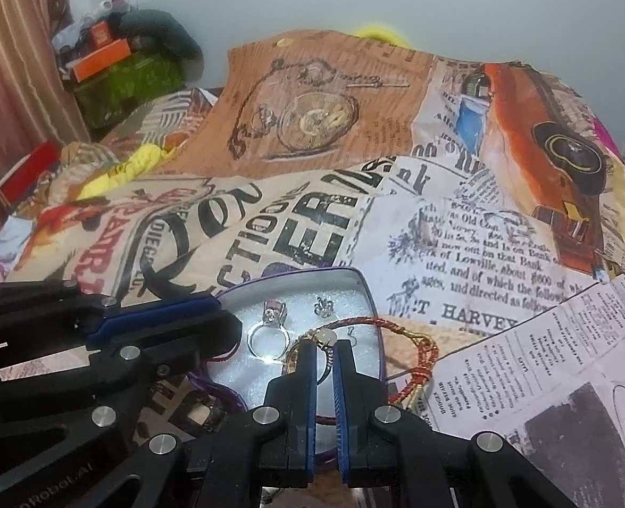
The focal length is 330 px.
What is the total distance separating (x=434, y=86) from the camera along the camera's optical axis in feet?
1.493

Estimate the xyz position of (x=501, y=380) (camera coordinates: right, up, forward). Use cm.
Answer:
(9.9, -6.5, 14.2)

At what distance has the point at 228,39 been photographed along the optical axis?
1.289 meters

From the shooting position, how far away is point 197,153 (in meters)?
0.514

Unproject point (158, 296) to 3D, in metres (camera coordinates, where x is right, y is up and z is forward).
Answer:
(-0.104, -0.027, 0.203)

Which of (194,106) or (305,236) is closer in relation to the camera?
(305,236)

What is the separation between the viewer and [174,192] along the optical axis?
1.315ft

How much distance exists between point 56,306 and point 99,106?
1.666 metres

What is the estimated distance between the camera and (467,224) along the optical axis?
220 mm

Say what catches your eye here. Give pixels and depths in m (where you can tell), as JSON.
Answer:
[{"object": "red-and-gold braided bracelet", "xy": [403, 339]}, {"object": "pale stone", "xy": [324, 339]}, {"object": "silver stone ring", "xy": [268, 336]}, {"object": "small silver earring", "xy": [323, 308], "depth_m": 0.164}, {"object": "heart-shaped purple tin", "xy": [355, 281], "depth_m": 0.165}]

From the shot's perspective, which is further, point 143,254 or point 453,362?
point 143,254

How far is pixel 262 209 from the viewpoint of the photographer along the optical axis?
0.818ft

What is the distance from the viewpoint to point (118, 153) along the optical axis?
2.731ft

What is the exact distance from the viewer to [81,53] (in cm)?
104.6

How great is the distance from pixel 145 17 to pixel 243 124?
4.024 feet

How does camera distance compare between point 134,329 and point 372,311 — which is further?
point 372,311

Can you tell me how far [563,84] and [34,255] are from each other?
90.1cm

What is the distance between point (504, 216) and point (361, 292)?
0.490 ft
